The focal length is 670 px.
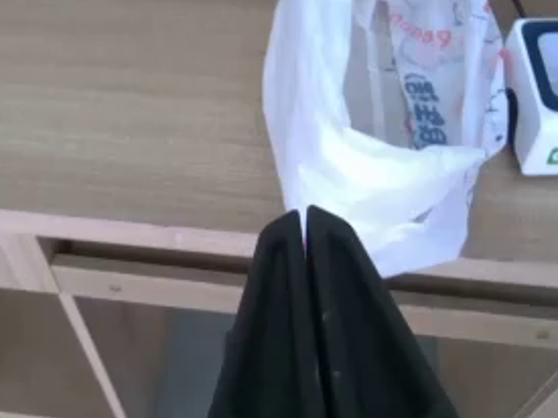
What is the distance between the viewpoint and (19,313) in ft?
3.48

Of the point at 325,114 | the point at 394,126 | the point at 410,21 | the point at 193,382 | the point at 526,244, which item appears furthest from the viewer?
the point at 193,382

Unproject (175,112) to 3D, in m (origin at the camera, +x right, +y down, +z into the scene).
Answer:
(-0.086, -0.077, 0.548)

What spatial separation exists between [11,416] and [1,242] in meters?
0.57

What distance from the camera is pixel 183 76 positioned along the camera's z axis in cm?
57.7

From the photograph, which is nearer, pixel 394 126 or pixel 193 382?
pixel 394 126

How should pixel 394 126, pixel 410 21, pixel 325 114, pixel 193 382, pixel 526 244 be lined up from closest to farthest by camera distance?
pixel 325 114 → pixel 526 244 → pixel 394 126 → pixel 410 21 → pixel 193 382

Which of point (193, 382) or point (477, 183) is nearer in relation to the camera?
point (477, 183)

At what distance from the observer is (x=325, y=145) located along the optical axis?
1.252ft

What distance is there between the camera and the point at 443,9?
600 mm

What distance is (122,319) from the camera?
84.6cm

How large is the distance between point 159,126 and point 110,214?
9.5 centimetres

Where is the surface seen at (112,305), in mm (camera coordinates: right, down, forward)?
(-204, 120, 793)

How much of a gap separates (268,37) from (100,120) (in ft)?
0.57

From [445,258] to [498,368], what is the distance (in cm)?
47.2

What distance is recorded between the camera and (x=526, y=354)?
75.9 cm

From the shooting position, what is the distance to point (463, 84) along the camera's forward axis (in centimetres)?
53.6

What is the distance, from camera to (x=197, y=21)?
0.62 m

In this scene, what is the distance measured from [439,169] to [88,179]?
26.1 centimetres

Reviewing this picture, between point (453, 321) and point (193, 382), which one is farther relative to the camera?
point (193, 382)

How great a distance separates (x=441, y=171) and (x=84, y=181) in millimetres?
264

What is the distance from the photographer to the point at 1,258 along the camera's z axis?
0.56 meters

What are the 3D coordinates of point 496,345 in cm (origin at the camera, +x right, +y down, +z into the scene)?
(27.9, 18.0, 86.0)
